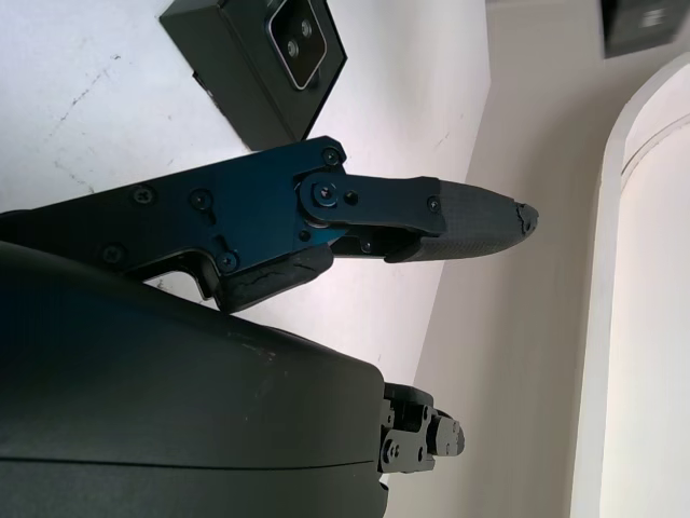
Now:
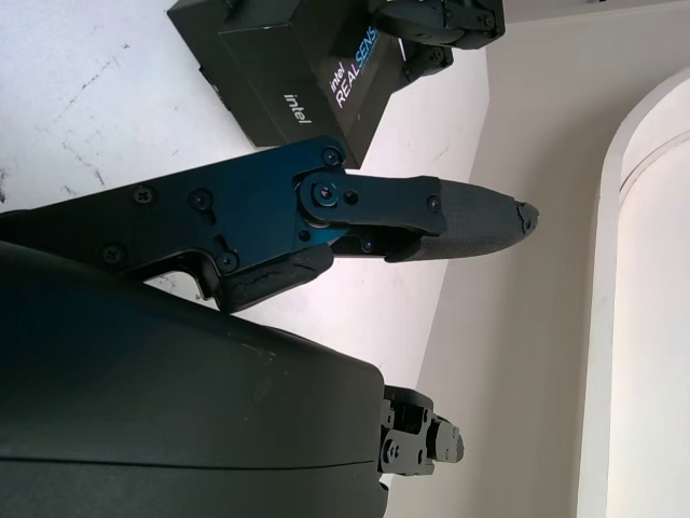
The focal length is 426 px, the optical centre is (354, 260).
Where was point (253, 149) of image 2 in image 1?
[250, 151]
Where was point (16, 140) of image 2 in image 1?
[7, 163]
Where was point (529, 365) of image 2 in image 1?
[528, 351]
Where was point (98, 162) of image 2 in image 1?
[92, 179]
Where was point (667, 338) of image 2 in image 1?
[665, 324]
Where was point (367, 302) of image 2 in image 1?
[366, 295]
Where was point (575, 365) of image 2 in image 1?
[572, 351]
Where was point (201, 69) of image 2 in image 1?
[194, 75]
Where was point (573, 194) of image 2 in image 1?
[573, 179]
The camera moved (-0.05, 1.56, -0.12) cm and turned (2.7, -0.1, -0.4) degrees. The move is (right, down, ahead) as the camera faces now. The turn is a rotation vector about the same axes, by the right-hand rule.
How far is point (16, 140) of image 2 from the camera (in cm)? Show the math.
In image 1: (7, 163)
Lens distortion: small
Without the rotation = (7, 163) rotated by (-2.7, 0.1, 0.4) degrees = (12, 182)
Disparity in y = 182 - 140 = 42 px
Pixels from centre = 182 - 260 = -78 px
Depth = (focal length × move down - pixels from centre × move ahead) / disparity = (426 × 1.56 - (-78) × (-0.12)) / 42 = (664.56 - 9.36) / 42 = 655.2 / 42 = 15.6 cm
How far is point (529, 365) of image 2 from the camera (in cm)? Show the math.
In image 1: (528, 351)
Lens distortion: small
Without the rotation = (528, 351) rotated by (-2.7, 0.1, 0.4) degrees = (530, 374)
Disparity in y = 374 - 365 = 9 px, too small to triangulate
Estimated depth ≈ 78.0 cm
